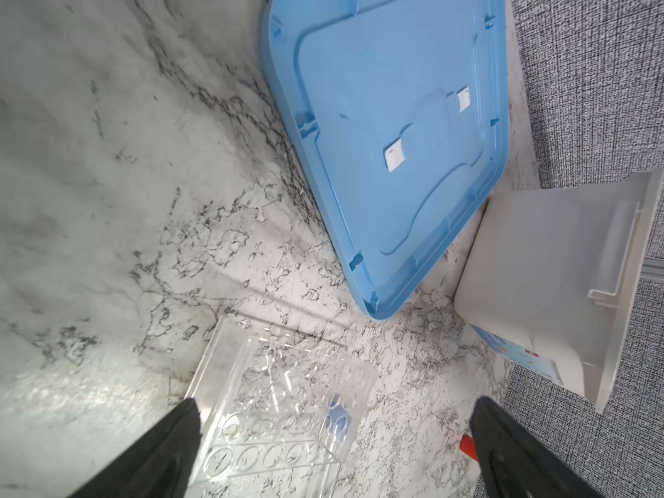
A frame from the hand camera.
From the viewpoint, pixel (501, 30) is farther than pixel (92, 333) by approximately 20.1cm.
From the lens, pixel (64, 247) is about 12.2cm away.
As for pixel (350, 89) and pixel (481, 106), the farther away is pixel (481, 106).
A string stretched from pixel (64, 247) to pixel (501, 30) would measure 45.2cm.
The additional distance from the camera to pixel (418, 66), beyond pixel (264, 374), is 5.6cm.
From pixel (418, 66) to pixel (92, 333) it is 29.9cm.
The straight-line distance between pixel (264, 374) and pixel (350, 89) is 20.4cm.
